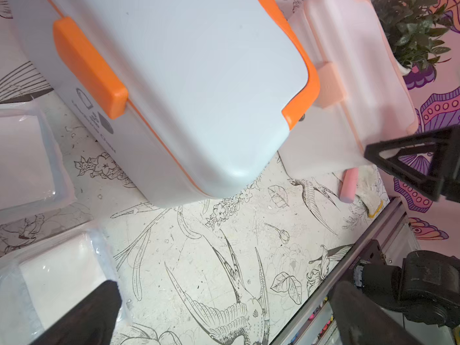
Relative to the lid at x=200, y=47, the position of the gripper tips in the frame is lower.
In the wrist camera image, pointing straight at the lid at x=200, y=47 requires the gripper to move up.
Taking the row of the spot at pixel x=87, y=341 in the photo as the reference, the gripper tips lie above it.
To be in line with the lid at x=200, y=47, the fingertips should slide 1.7 centimetres to the left.
